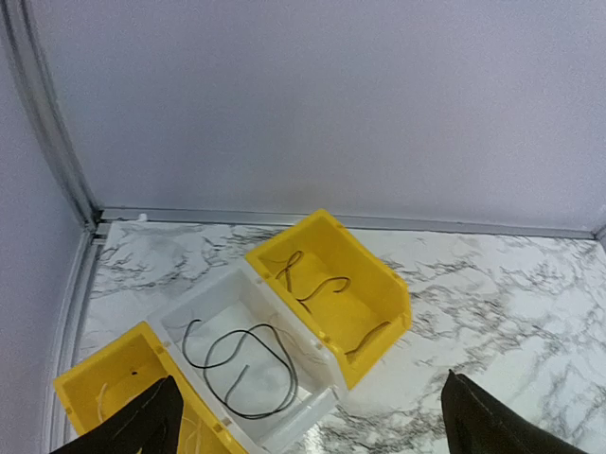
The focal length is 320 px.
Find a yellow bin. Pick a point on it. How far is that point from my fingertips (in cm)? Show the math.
Where the fingertips would meet: at (311, 399), depth ≈ 9.3 cm
Yellow bin: at (347, 297), depth ≈ 41.0 cm
Ahead = object depth − fingertip depth = 41.0 − 9.3 = 31.7 cm
Right of the fingertips ≈ 5.0 cm
Down from the fingertips ≈ 3.0 cm
Total distance = √(ahead² + right² + down²) = √(31.7² + 5.0² + 3.0²) = 32.2 cm
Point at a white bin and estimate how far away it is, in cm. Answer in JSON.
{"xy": [237, 300], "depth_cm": 37.6}
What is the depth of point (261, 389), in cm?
32.3
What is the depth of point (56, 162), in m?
0.332
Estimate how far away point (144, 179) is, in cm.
40.9
